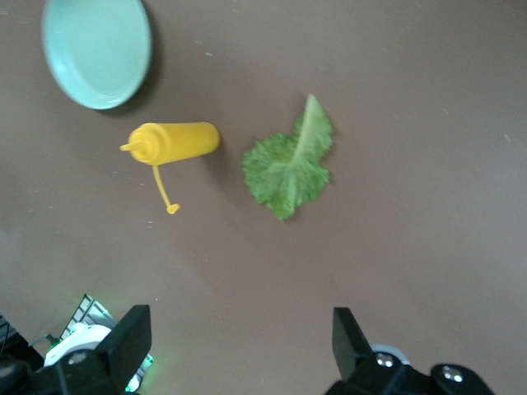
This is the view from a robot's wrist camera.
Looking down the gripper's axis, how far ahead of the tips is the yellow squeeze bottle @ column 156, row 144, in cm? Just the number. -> 19.7
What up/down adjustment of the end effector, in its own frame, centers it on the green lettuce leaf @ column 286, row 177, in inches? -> 2.2 up
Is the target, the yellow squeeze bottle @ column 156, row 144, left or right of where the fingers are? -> left
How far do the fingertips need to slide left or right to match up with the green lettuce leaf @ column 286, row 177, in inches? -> 1.6 to the right
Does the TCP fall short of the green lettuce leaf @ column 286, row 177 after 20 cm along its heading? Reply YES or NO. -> YES
